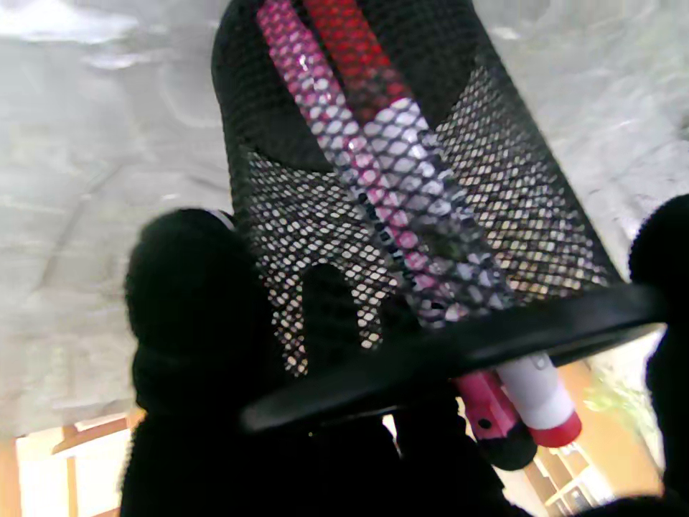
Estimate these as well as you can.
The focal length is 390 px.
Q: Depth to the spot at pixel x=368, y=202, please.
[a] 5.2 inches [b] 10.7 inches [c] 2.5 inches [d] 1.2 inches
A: [c]
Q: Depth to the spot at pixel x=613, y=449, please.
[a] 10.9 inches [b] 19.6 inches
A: [b]
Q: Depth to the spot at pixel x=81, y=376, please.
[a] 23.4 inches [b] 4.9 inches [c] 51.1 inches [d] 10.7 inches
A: [d]
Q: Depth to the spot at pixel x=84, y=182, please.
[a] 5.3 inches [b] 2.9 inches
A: [a]
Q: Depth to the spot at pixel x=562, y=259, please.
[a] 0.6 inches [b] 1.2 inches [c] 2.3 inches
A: [c]
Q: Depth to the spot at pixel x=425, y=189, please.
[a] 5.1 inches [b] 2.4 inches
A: [b]
